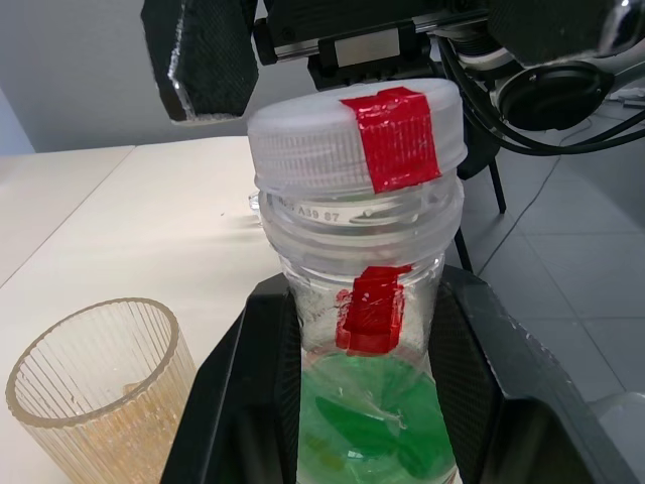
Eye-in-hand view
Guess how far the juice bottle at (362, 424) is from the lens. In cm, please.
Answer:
~9.1 cm
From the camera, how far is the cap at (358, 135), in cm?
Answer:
~5.7 cm
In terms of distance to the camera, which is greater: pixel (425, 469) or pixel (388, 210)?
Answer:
Pixel (425, 469)
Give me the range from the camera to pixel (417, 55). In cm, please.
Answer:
~11.9 cm
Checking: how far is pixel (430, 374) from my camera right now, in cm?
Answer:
~9.0 cm
